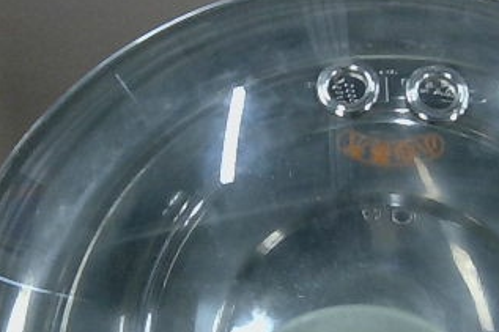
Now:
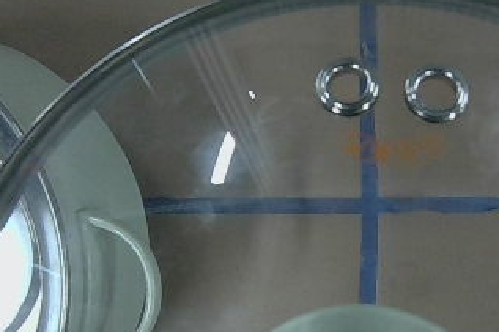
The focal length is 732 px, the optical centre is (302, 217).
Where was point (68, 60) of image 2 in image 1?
hidden
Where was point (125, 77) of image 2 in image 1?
moved
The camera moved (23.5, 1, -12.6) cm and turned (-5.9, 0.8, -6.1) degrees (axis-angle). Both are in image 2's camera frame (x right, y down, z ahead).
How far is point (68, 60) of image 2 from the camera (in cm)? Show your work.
Same point in image 1: hidden, so can't triangulate
Depth ≈ 45.0 cm
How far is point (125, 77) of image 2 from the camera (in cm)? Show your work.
Same point in image 1: it moved, so can't triangulate
Depth ≈ 20.6 cm
